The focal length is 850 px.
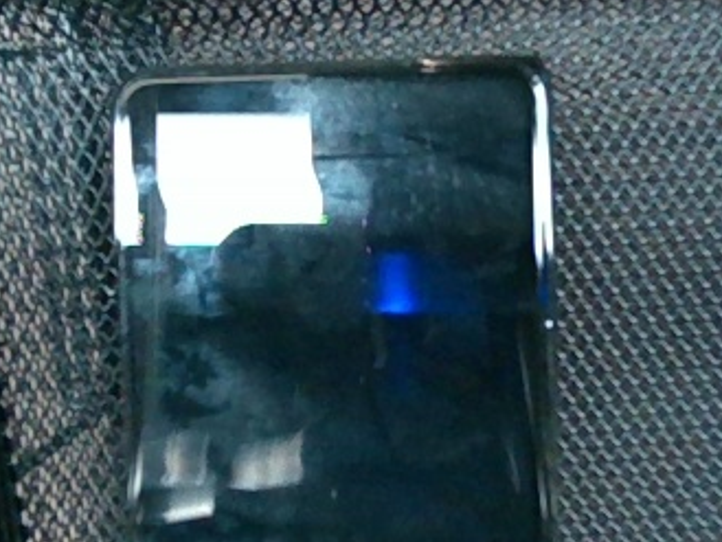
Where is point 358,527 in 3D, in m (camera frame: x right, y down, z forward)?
(0.000, 0.043, 0.143)

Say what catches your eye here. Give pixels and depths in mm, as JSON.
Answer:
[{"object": "long black phone", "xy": [336, 413], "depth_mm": 141}]

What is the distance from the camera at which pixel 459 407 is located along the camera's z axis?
14.0 cm

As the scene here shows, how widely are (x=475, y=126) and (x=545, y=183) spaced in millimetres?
15

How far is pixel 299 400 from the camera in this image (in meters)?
0.141

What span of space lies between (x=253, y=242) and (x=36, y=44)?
6.8 centimetres

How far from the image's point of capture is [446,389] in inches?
5.50

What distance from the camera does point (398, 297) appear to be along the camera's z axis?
0.451ft

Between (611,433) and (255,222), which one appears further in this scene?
(611,433)

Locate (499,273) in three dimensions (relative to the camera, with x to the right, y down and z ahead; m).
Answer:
(0.023, 0.000, 0.137)

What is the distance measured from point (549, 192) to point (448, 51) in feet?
0.461

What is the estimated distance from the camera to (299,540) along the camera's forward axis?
0.472 ft

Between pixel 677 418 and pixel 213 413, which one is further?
pixel 677 418

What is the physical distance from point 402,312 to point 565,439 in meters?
0.163

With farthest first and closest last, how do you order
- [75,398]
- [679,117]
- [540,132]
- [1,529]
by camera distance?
[679,117], [75,398], [1,529], [540,132]

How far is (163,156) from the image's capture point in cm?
13.6

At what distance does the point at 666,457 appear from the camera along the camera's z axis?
280 mm

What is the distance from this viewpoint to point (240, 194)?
13.6 centimetres
